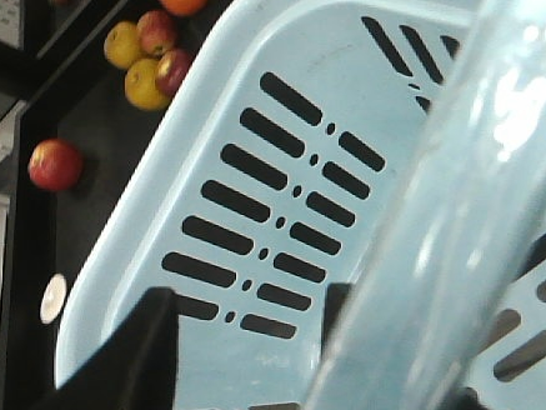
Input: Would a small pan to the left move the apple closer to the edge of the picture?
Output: no
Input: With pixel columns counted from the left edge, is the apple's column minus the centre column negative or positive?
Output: negative
